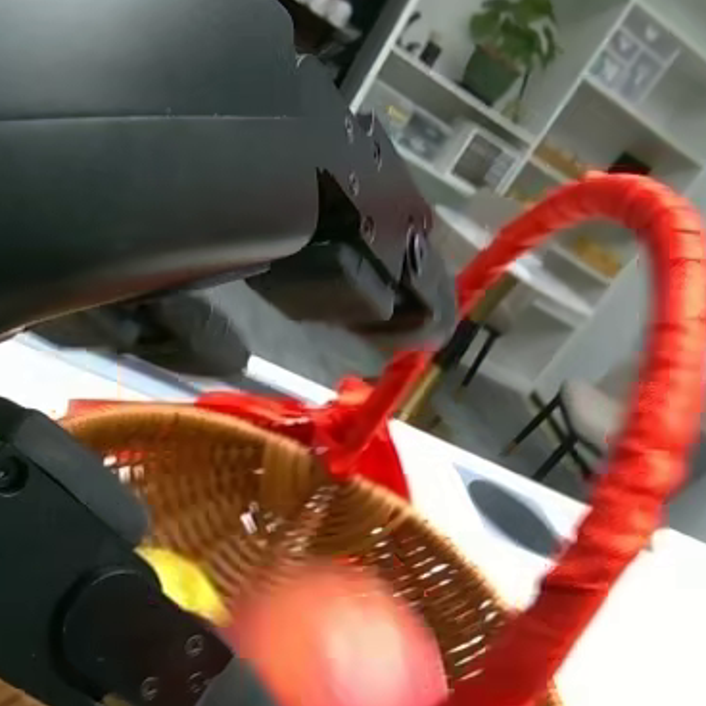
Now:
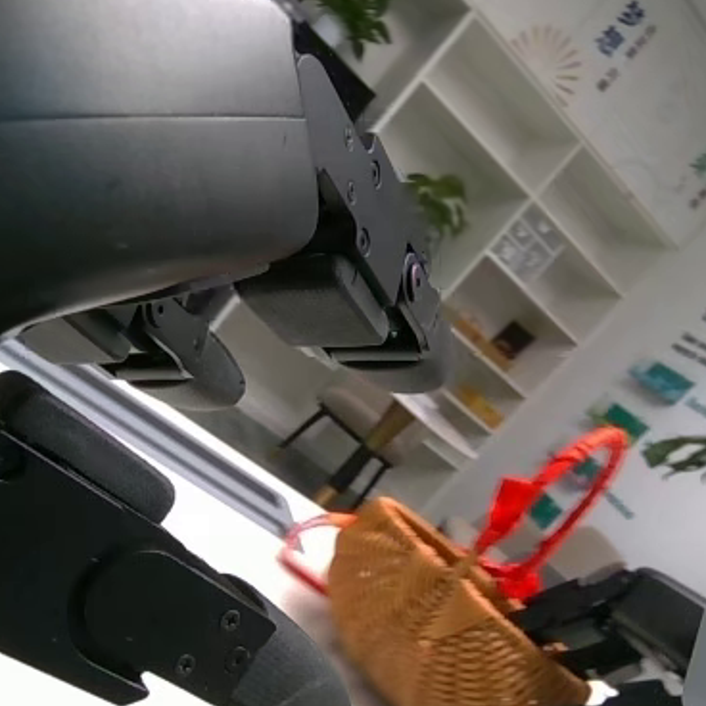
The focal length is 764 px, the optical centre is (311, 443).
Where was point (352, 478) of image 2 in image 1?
[461, 352]
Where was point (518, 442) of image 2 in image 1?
[641, 288]
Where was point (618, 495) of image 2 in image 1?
out of view
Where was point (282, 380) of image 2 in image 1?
hidden
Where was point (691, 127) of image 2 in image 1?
out of view
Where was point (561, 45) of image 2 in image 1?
out of view
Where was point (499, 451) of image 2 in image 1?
[620, 302]
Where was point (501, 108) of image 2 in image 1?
out of view
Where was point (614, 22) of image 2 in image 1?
out of view
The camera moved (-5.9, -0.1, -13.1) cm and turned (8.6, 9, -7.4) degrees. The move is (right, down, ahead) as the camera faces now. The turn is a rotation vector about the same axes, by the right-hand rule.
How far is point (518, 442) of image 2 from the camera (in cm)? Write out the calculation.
Same point in image 1: (641, 288)
Lens distortion: small
Corrected for the turn = (641, 288) rotated by (-8.6, -9, 7.4) degrees = (512, 443)
Shift in x = 512 - 518 = -6 px, too small to triangulate
Depth by eye ≈ 390.4 cm
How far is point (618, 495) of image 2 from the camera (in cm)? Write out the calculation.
Same point in image 1: out of view, so can't triangulate
Depth by eye ≈ 326.8 cm
